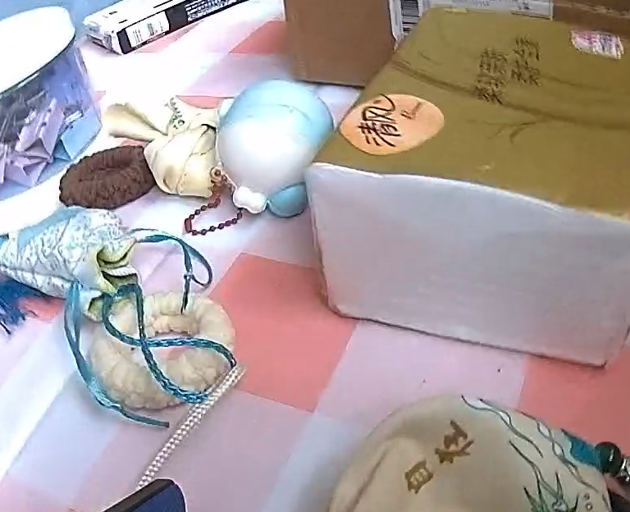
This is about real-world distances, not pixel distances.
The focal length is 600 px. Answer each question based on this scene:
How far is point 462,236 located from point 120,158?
0.18 m

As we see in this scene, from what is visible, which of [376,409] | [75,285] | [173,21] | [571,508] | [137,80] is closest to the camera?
[571,508]

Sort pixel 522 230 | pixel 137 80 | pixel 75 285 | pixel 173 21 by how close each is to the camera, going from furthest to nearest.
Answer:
pixel 173 21, pixel 137 80, pixel 75 285, pixel 522 230

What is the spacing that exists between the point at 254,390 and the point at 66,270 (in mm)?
83

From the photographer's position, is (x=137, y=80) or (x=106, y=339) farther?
(x=137, y=80)

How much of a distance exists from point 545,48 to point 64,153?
9.35 inches

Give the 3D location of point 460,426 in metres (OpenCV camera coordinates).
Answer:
(0.031, 0.036, 0.125)

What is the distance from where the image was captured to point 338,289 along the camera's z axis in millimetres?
192

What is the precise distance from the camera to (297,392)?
0.596ft

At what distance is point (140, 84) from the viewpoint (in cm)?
36.9

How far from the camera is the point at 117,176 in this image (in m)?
0.26

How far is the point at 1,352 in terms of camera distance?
21.1 centimetres

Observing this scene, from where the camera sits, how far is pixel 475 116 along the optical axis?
17.1 centimetres

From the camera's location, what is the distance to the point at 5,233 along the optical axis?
10.50 inches

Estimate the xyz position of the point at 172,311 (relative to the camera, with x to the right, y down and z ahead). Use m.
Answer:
(-0.047, 0.017, 0.196)

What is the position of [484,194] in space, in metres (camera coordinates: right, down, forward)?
(0.042, -0.016, 0.148)

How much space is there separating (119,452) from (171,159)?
125 mm

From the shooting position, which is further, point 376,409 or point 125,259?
point 125,259

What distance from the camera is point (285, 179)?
23.1 centimetres

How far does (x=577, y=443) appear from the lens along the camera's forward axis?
118 millimetres

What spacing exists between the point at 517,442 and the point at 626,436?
5.9cm

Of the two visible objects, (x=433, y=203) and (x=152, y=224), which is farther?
(x=152, y=224)

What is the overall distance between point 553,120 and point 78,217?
16.9 cm
